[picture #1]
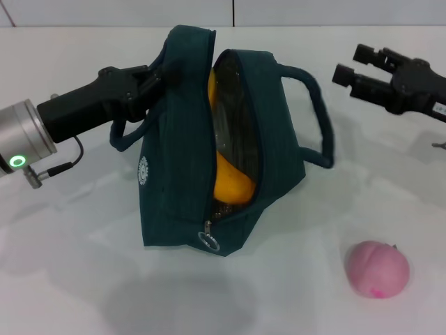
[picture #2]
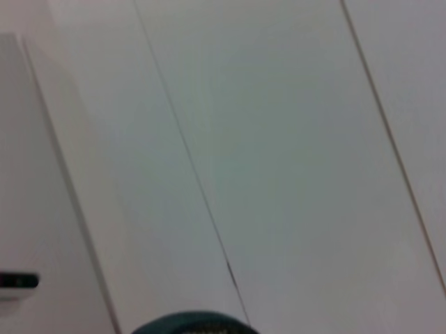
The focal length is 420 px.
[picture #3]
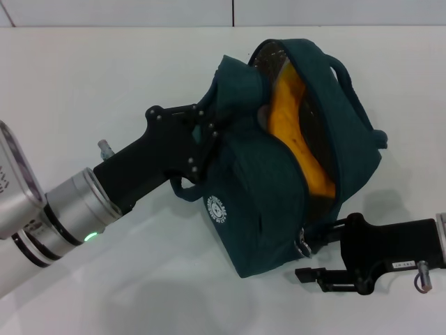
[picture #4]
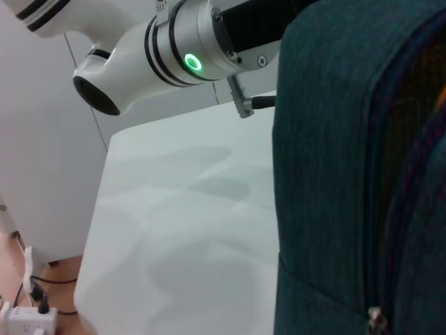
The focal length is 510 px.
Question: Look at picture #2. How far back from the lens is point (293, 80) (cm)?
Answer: About 47 centimetres.

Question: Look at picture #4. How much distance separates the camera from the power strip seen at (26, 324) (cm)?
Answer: It's about 164 centimetres away.

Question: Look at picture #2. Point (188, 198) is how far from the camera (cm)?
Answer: Approximately 72 centimetres.

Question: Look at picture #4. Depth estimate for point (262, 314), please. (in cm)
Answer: About 32 centimetres.

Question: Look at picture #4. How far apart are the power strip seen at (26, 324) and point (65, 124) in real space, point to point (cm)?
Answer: Around 65 centimetres.

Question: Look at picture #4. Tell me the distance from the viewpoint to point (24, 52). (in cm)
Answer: The camera is 159 centimetres from point (24, 52).

